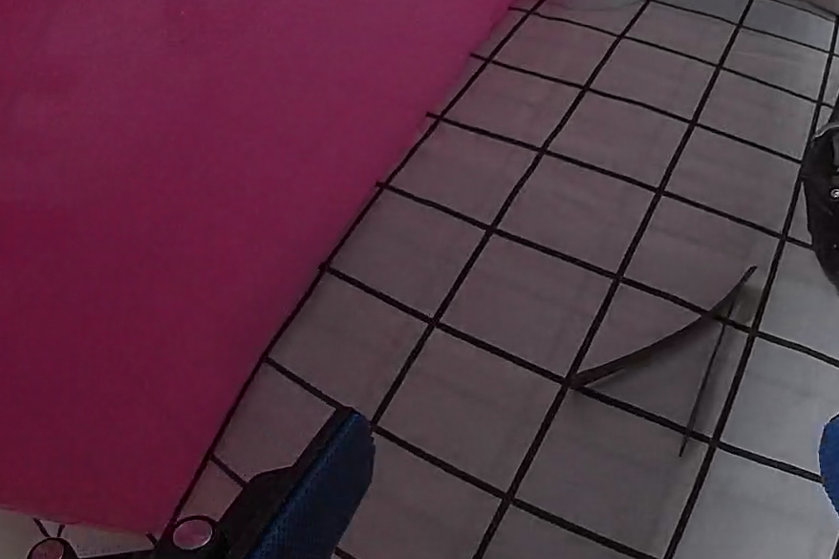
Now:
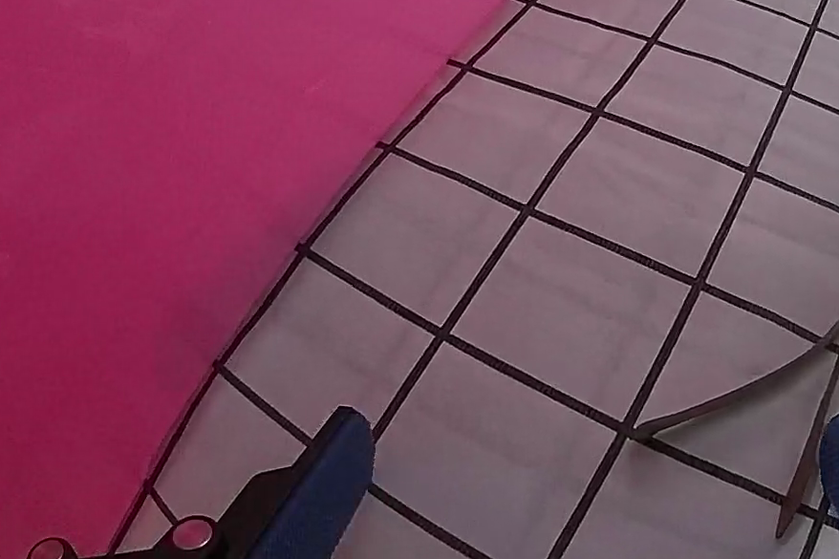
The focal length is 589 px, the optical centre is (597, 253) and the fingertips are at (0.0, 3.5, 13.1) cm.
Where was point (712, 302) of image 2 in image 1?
[629, 290]
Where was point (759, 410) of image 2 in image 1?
[664, 365]
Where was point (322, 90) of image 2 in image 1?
[323, 144]
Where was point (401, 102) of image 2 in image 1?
[390, 149]
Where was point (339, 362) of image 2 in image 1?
[357, 348]
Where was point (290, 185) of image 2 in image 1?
[306, 221]
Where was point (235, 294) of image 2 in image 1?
[272, 304]
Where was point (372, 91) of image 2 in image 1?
[364, 142]
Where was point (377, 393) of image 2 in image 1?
[387, 368]
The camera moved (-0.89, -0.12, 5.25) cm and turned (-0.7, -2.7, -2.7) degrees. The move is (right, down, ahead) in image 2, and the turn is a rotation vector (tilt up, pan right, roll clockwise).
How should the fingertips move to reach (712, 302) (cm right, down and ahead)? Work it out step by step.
Match in image 1: (629, 290)
Lens distortion: small
With the camera's turn undone = (629, 290) rotated by (0.7, 2.7, 2.7) degrees = (655, 285)
Disparity in x = 655 − 712 = -57 px
Pixels from centre = 655 − 597 = 58 px
Depth = (focal length × move right − pixels from centre × move ahead) / disparity = (589 × (-0.89) − 58 × 5.25) / (-57) = (-524.21 − 304.5) / (-57) = -828.71 / (-57) = 14.5 cm
Right of the camera = (x − centre x) × depth / focal length = (712 − 597) × 14.5 / 589 = 2.8 cm
Down from the camera = (y − centre y) × depth / focal length = (302 − 253) × 14.5 / 589 = 1.2 cm
From the fingertips = (right, down, depth) − fingertips = (2.8, 1.2, 14.5) − (0.0, 3.5, 13.1) = (2.8, -2.3, 1.4) cm
Between the fingers? no
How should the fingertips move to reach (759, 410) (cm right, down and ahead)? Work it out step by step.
Match in image 1: (664, 365)
Lens distortion: too large to triangulate
Estimated depth ≈ 12.4 cm
Right of the camera ≈ 3.6 cm
Down from the camera ≈ 3.5 cm
From the fingertips = (right, down, depth) − fingertips = (3.6, 3.5, 12.4) − (0.0, 3.5, 13.1) = (3.6, 0.0, -0.7) cm
Between the fingers? maybe
